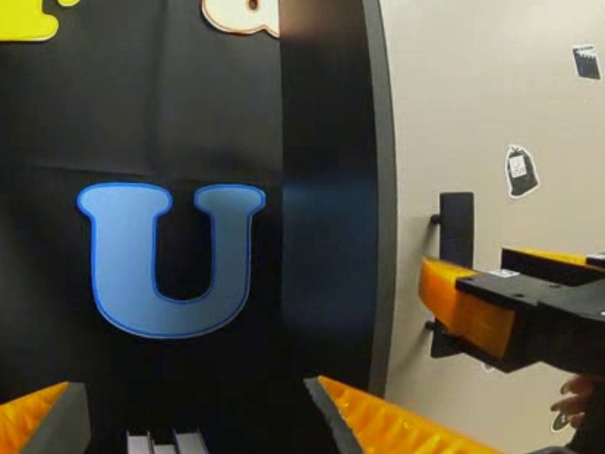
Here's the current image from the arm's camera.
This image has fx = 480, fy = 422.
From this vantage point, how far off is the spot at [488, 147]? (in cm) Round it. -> Estimated at 40 centimetres.
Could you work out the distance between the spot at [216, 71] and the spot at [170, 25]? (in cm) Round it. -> Close to 13 centimetres.
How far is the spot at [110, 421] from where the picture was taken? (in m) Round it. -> Its depth is about 0.71 metres.
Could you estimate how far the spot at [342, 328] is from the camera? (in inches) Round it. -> 18 inches, roughly.
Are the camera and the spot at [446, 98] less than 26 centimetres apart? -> No.
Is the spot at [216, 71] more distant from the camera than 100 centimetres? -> No.
